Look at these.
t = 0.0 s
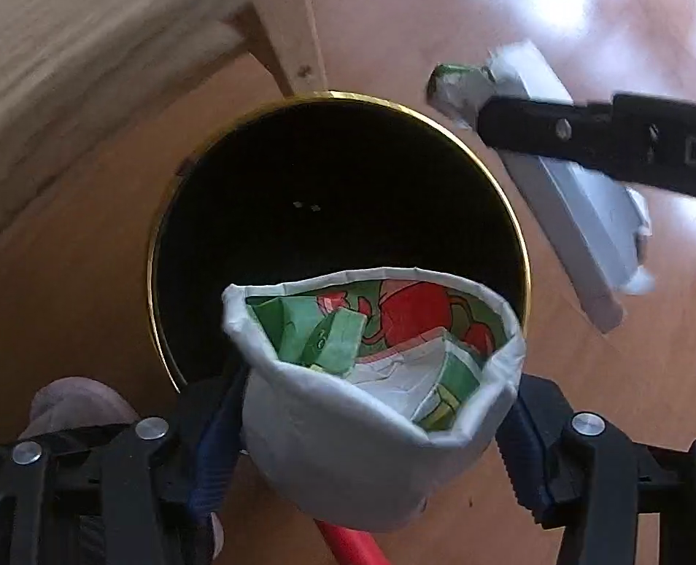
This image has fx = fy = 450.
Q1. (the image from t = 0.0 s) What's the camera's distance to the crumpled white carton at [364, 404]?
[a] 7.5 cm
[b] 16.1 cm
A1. a

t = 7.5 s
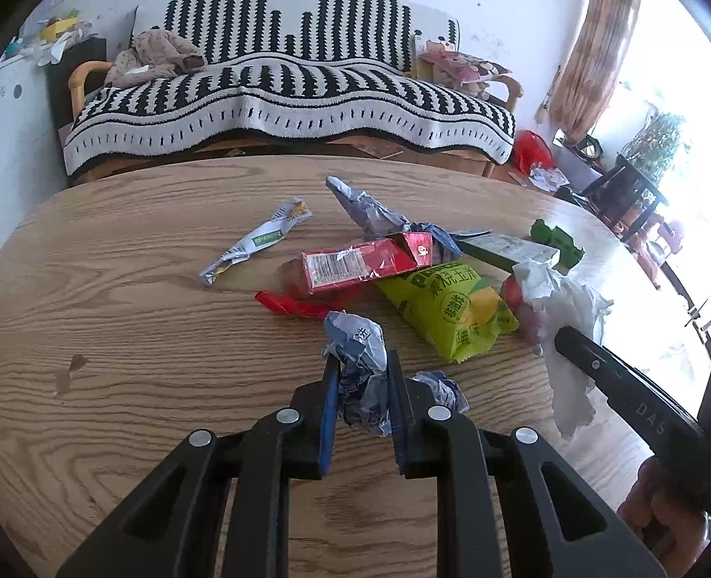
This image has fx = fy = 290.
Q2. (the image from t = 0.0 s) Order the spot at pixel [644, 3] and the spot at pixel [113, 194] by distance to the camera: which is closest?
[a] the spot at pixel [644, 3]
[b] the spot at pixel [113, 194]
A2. b

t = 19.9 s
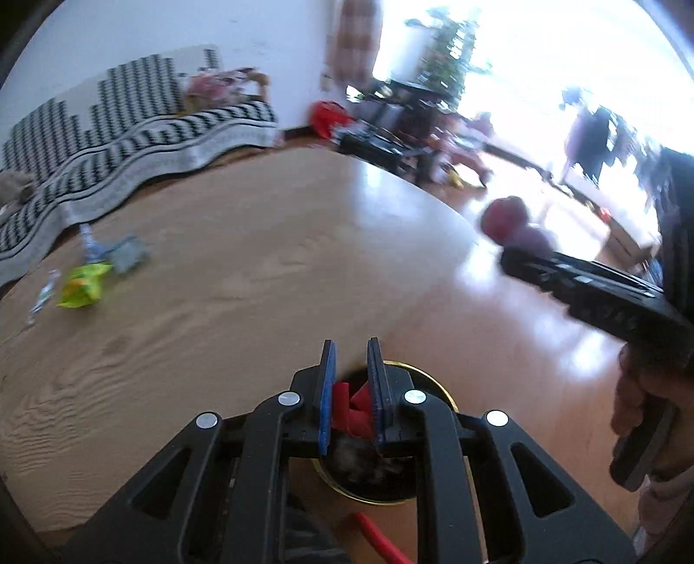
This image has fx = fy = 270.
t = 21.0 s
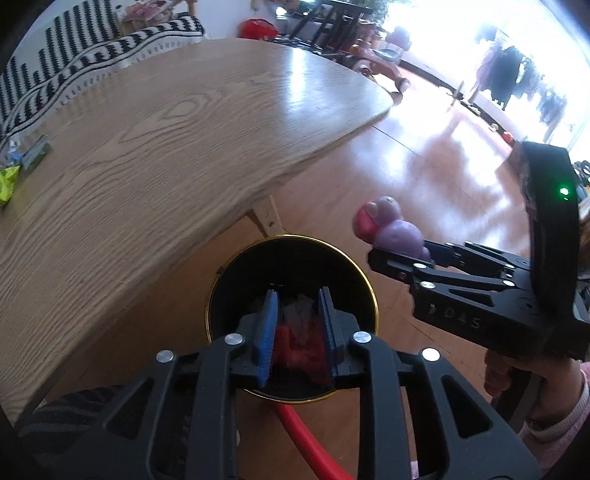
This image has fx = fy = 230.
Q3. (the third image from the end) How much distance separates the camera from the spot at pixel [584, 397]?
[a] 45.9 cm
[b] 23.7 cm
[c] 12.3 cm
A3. c

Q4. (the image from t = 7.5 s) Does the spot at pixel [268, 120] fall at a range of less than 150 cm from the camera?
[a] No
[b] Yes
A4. b

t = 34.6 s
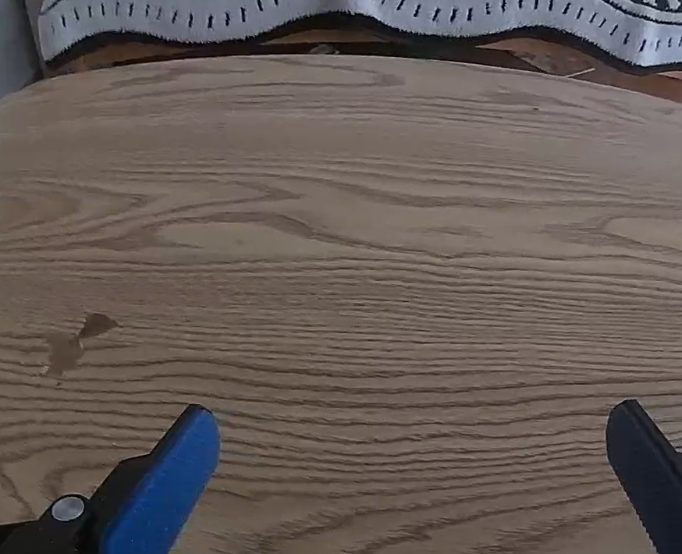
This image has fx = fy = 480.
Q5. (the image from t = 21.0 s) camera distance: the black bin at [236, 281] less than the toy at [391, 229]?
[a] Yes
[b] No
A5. b

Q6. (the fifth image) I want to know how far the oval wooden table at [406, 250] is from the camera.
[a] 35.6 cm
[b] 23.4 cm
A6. b

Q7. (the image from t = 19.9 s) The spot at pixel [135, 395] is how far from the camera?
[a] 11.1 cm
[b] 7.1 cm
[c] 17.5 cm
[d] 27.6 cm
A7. c

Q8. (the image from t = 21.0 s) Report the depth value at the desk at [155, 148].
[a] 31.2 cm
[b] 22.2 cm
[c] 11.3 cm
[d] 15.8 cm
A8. d

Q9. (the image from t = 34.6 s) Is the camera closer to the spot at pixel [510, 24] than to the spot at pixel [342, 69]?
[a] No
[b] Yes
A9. a

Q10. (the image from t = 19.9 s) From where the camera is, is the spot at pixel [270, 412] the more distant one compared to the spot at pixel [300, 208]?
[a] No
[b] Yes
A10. a

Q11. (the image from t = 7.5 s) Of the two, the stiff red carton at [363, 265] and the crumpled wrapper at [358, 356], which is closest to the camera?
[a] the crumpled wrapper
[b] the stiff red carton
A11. a

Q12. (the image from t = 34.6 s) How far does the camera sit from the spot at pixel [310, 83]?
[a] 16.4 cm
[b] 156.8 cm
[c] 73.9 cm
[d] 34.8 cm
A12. d

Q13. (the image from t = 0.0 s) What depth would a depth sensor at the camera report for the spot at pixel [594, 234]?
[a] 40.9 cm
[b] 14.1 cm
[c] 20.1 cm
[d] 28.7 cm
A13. b

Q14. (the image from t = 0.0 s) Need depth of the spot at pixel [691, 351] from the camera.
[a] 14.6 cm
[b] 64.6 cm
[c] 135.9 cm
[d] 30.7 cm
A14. b

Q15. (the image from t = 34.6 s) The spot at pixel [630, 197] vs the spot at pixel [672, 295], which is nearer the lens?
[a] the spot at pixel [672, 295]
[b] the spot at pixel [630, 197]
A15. a

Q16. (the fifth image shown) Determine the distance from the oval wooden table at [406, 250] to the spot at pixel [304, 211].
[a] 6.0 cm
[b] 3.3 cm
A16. a

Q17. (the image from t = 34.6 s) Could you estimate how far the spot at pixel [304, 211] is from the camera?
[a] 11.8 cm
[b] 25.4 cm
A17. b

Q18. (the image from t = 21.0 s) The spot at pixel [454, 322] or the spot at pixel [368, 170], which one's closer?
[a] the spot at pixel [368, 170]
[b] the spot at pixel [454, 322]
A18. b

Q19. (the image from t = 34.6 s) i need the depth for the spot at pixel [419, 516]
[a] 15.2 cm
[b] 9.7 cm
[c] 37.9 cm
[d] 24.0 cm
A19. a

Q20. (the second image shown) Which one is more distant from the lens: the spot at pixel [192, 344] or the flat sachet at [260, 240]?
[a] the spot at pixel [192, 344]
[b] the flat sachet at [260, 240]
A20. b

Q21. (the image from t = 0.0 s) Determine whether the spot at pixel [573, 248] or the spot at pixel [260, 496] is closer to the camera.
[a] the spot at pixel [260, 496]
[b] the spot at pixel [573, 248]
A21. b

